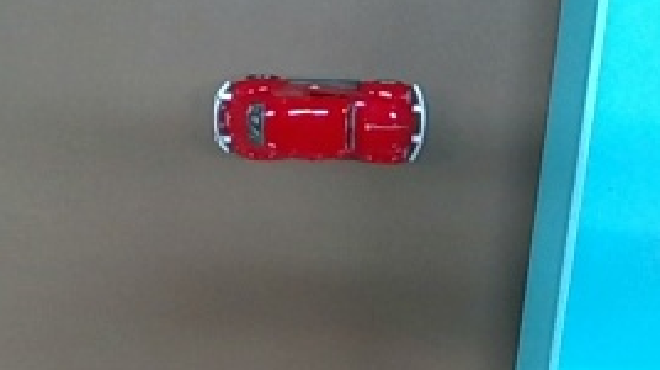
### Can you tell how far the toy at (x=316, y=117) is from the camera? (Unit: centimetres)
49.4 cm

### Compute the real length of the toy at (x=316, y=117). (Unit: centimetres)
11.3 cm

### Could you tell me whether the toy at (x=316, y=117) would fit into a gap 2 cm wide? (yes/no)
no

